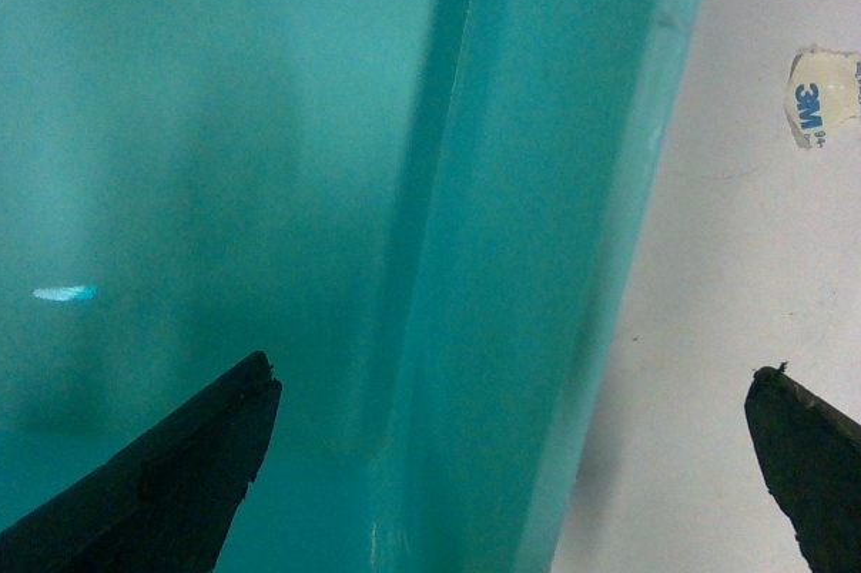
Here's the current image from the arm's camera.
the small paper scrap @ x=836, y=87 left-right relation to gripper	Right
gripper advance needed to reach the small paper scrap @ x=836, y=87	8.3 cm
